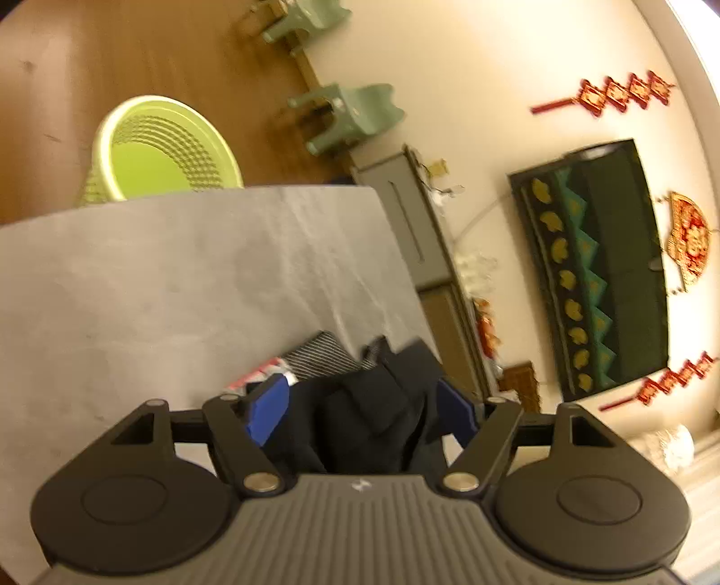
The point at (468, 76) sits 147.7 cm from the camera.
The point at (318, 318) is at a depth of 33.5 cm.
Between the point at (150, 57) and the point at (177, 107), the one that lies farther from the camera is the point at (150, 57).
